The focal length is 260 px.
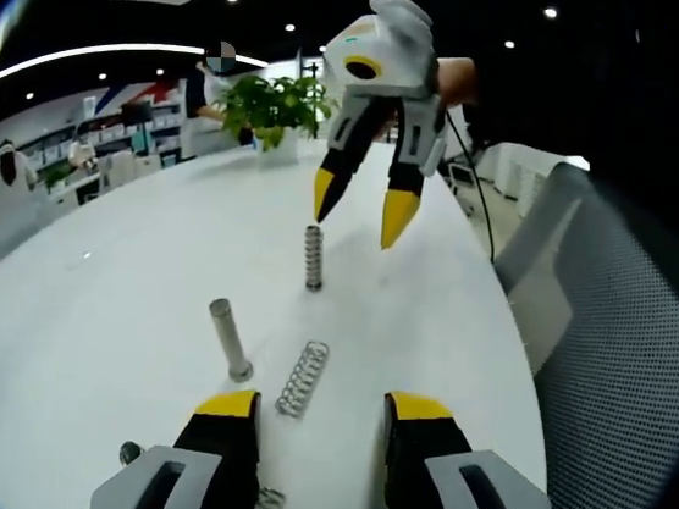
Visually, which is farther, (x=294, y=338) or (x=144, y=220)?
(x=144, y=220)

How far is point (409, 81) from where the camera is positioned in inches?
6.04

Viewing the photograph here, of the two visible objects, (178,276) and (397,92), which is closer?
(397,92)

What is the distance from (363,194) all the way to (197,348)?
42.1 cm

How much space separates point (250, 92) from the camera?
65.7 cm

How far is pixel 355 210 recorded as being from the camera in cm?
41.7

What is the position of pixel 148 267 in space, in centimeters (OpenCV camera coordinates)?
(-22.9, 1.2, 24.9)

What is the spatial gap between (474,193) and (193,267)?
4277mm

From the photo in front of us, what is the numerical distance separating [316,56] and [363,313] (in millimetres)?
5696

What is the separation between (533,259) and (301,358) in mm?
272

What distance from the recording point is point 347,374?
152 mm

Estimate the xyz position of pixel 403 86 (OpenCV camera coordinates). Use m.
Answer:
(0.049, -0.128, 0.161)

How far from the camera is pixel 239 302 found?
0.21m

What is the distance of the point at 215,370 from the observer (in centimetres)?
14.5

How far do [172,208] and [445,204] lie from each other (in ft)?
1.82

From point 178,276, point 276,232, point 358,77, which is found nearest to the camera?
point 358,77

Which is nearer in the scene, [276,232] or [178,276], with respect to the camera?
[178,276]

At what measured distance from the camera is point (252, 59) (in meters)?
4.22

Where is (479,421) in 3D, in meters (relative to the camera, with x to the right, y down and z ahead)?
(0.087, 0.099, 0.115)

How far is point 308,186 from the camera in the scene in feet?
1.81

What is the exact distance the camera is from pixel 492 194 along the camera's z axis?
389.3 centimetres

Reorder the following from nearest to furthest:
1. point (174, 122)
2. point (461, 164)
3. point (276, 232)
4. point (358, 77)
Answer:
point (358, 77) → point (276, 232) → point (461, 164) → point (174, 122)

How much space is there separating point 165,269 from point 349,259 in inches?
8.38
